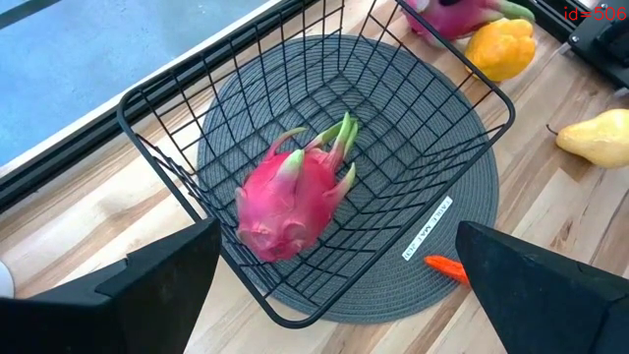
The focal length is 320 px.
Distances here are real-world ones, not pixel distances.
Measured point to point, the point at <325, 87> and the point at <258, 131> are 0.109 m apart.
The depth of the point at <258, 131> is 0.389 m.
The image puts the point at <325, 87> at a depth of 0.422 m.
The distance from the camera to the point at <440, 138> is 0.395 m.
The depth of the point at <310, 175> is 0.290 m.
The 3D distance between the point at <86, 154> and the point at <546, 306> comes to 0.417 m.
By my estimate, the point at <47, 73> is 1.397 m from the camera.
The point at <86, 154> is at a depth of 0.348 m.
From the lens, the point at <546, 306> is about 0.072 m away.
